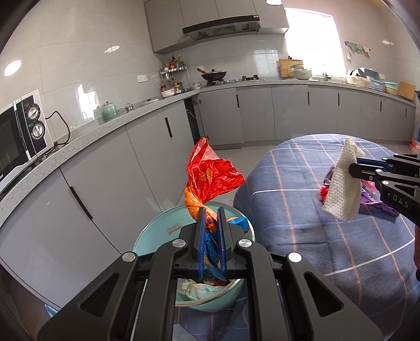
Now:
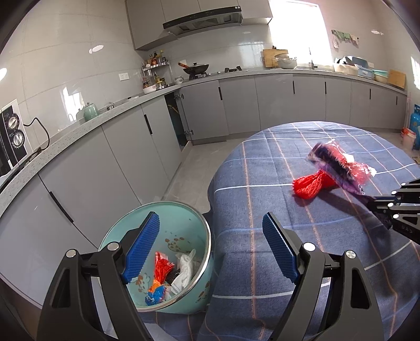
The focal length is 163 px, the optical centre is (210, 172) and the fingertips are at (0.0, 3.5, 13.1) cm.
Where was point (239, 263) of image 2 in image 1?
[283, 253]
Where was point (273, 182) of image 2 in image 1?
[302, 187]
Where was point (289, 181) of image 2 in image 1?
[315, 187]
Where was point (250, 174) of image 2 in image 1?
[282, 179]
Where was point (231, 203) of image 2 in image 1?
[270, 204]
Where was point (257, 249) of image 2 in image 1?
[297, 241]
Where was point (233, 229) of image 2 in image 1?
[275, 225]
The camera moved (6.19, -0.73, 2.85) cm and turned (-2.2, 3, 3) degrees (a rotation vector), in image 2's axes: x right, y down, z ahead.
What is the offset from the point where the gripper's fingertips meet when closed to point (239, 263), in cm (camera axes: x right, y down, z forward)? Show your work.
Match in image 1: (283, 253)
Lens distortion: too large to triangulate
Depth by eye ≈ 16.5 cm
Right of the camera ≈ 3.3 cm
Down from the camera ≈ 10.5 cm
From the fingertips = (right, down, depth) - fingertips = (3.3, 10.5, 16.5) - (0.0, 3.5, 13.1) = (3.3, 7.0, 3.4) cm
Between the fingers? no
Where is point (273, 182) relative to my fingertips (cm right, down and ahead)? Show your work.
Match in image 1: (302, 187)
Lens distortion: too large to triangulate
Depth by eye ≈ 27.4 cm
Right of the camera ≈ 11.2 cm
Down from the camera ≈ 1.8 cm
From the fingertips = (right, down, depth) - fingertips = (11.2, 1.8, 27.4) - (0.0, 3.5, 13.1) = (11.2, -1.7, 14.3) cm
Between the fingers? no
